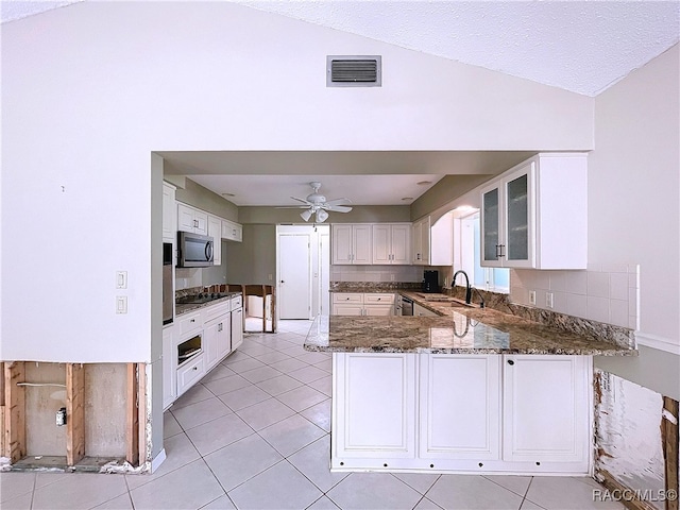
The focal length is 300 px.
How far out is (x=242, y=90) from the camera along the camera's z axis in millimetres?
1917

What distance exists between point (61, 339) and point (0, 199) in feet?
3.23

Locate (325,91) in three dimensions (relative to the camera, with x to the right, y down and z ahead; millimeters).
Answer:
(-91, -1040, 1919)

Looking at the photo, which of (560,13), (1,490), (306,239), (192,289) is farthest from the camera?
(306,239)

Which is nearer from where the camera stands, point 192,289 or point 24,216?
point 24,216

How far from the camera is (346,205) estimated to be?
18.0 ft

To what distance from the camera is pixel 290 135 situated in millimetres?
1922

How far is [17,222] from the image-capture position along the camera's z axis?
193cm

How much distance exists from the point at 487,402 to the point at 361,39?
2.45 meters

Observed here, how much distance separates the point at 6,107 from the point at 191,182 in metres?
1.93

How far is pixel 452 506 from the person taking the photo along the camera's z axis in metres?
1.70

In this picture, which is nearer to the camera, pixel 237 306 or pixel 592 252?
pixel 592 252

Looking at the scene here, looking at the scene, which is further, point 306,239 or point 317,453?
point 306,239

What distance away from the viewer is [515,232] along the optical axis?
88.1 inches

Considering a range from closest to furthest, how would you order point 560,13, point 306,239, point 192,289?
point 560,13 < point 192,289 < point 306,239

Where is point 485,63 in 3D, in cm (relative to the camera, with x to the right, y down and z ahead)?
(90, -120, 188)

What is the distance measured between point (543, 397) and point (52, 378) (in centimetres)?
326

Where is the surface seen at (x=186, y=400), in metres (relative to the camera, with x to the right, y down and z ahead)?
(-1.54, 1.46, 3.03)

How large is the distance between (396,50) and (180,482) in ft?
9.98

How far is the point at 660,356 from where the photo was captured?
1530mm

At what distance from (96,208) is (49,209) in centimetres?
30

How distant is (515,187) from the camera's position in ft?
7.32

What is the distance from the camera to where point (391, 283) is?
221 inches
